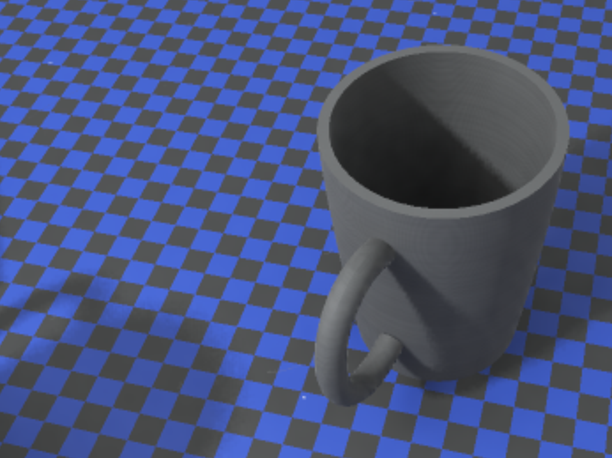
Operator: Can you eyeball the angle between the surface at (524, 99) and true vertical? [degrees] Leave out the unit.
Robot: 1
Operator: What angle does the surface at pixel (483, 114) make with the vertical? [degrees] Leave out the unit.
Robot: 2
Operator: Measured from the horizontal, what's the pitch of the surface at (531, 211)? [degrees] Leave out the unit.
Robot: 89
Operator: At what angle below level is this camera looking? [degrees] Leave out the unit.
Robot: 49
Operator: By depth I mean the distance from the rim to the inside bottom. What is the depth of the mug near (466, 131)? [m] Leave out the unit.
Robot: 0.10
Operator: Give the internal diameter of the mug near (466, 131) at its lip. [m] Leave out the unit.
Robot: 0.07
